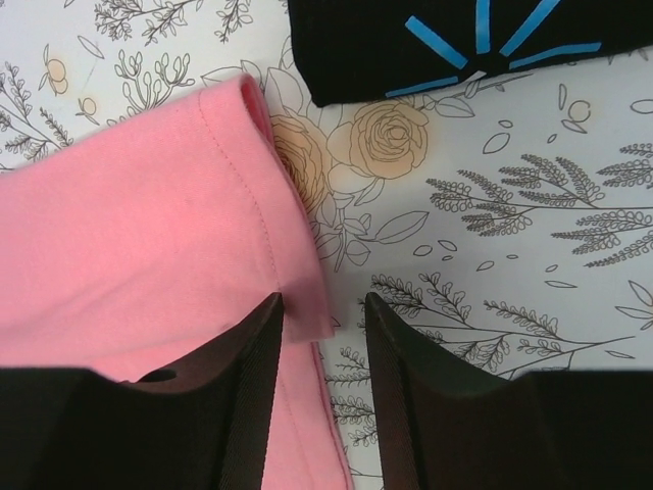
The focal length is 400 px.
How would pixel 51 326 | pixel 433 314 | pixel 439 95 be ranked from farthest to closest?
pixel 51 326, pixel 433 314, pixel 439 95

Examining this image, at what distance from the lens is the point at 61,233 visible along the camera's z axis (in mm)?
181

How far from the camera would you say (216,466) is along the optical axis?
0.215 ft

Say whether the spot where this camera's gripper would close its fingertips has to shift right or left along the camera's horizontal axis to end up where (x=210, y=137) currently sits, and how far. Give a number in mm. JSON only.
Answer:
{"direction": "left", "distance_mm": 39}

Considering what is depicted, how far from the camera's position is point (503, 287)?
0.447ft

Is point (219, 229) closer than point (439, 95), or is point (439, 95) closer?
point (439, 95)

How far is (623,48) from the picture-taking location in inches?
3.84

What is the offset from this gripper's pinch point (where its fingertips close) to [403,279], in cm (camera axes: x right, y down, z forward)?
(2.9, -0.8, -0.3)

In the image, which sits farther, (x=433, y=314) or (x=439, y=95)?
(x=433, y=314)

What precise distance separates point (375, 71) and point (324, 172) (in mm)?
40

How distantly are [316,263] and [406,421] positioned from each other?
0.276 ft

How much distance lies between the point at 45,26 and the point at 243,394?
0.575 feet

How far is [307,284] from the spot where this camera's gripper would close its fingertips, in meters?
0.009

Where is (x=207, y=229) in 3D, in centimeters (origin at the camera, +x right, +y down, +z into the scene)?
(-4.7, -0.8, 15.7)

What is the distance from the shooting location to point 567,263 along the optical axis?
0.128 m

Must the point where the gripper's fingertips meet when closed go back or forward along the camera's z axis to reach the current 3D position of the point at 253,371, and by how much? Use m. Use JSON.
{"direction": "back", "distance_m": 0.059}

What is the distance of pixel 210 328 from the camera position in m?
0.169

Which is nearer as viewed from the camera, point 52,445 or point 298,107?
point 52,445

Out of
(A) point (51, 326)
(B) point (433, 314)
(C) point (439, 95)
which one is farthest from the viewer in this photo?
(A) point (51, 326)

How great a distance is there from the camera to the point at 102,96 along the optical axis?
6.41 inches

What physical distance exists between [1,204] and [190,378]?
17.5 centimetres

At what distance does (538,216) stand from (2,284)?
249 mm

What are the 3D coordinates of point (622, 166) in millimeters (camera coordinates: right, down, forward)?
(86, -24, 116)

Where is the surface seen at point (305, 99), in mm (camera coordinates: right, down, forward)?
(-7, -52, 138)

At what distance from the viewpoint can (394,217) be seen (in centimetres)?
14.1

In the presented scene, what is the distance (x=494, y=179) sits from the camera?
127mm

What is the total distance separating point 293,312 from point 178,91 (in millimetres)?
96
